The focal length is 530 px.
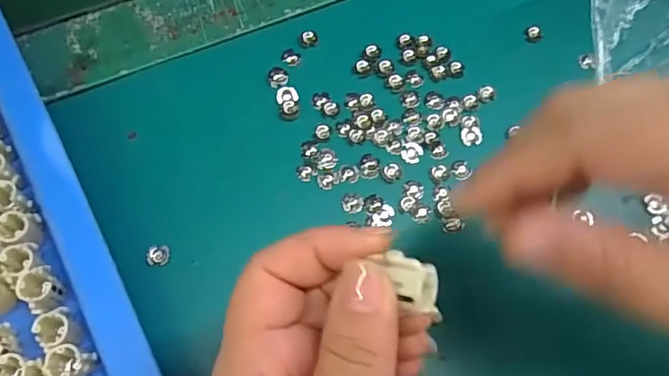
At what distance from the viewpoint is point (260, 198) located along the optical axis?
26.6cm

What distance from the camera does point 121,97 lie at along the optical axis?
0.280 metres

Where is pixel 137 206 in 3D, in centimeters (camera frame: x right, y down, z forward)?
(-9.7, 0.9, 25.9)

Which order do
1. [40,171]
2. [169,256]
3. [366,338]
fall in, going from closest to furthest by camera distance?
[366,338] → [40,171] → [169,256]

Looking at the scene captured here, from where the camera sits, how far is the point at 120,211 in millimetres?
257

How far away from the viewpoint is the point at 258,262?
0.533 ft

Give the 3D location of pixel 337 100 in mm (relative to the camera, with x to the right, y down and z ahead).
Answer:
(2, -47, 286)

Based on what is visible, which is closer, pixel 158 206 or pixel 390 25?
pixel 158 206

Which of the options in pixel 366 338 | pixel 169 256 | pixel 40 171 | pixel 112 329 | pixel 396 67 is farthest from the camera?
pixel 396 67

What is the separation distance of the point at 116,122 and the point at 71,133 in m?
0.023

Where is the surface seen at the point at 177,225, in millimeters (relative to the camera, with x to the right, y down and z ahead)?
(-77, 18, 257)

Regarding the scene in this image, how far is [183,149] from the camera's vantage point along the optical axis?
0.272 meters

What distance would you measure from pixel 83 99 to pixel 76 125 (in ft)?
0.056

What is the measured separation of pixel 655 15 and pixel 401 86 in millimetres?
127

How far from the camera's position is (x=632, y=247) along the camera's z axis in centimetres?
13.9

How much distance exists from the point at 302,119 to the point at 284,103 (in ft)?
0.043

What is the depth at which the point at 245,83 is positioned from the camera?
0.938ft

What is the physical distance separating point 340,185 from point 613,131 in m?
0.151

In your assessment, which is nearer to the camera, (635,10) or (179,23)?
(635,10)

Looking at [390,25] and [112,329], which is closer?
[112,329]

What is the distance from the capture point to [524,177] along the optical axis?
0.148 metres

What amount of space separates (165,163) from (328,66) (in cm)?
10.2

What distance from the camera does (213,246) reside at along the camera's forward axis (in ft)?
0.833
